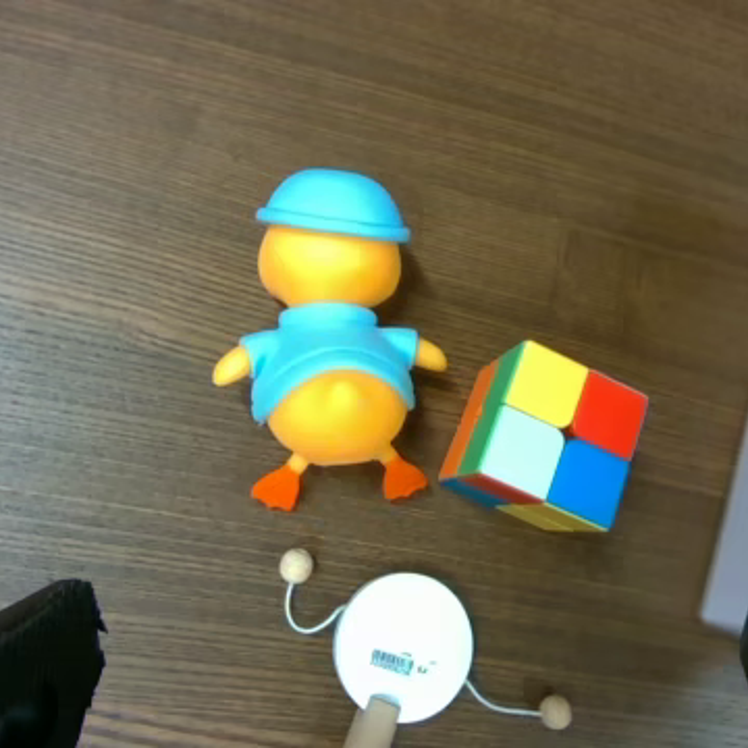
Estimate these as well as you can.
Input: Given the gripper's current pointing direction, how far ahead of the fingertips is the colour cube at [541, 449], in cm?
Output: roughly 11.7 centimeters
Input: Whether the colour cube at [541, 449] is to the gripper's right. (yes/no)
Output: yes
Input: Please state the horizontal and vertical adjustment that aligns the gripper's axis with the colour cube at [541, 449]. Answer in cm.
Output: right by 3.9 centimeters, down by 4.7 centimeters
